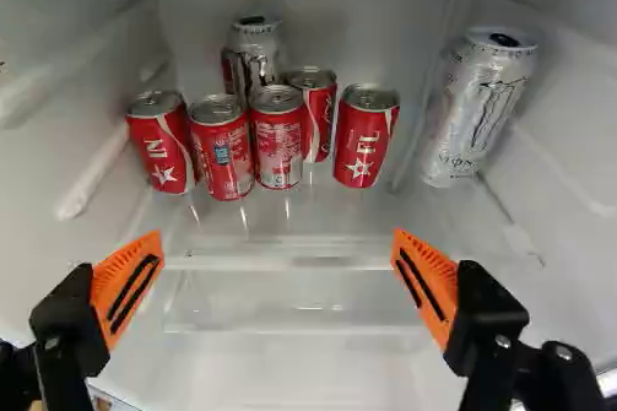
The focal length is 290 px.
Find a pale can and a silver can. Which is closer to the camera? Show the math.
Pale can: at (476, 107), depth ≈ 25.5 cm
Silver can: at (254, 41), depth ≈ 28.6 cm
Comparison: 25.5 < 28.6
Closer to the camera: pale can
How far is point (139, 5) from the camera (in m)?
0.320
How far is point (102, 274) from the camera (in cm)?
13.5
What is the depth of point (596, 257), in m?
0.208
